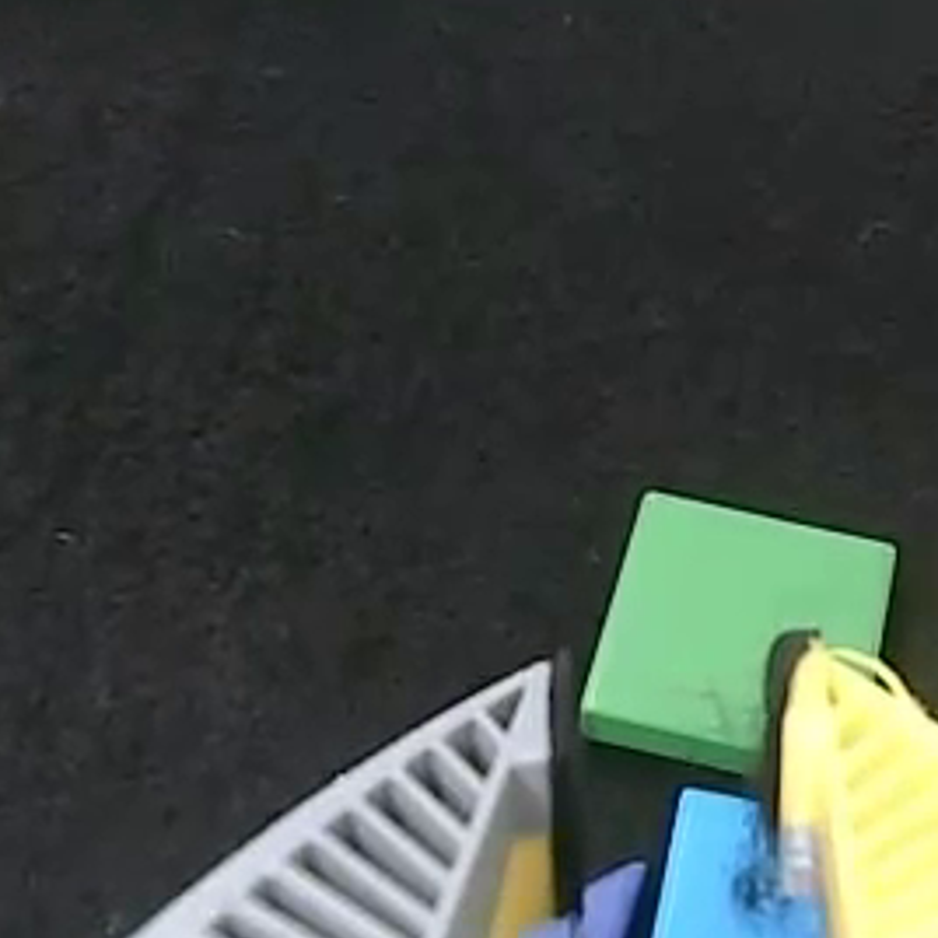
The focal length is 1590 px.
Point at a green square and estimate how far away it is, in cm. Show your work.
Pixel: (712, 579)
Edge pixels: (709, 766), (765, 520)
Size in pixels = √((765 - 709)² + (766 - 520)²) = 252 px
True size ≈ 3.4 cm
Distance = focal length · true size / size in pixels = 1590 · 3.4 / 252 = 21.5 cm
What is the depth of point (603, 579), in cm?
21.5
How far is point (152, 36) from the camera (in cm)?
27.3
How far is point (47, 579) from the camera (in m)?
0.209
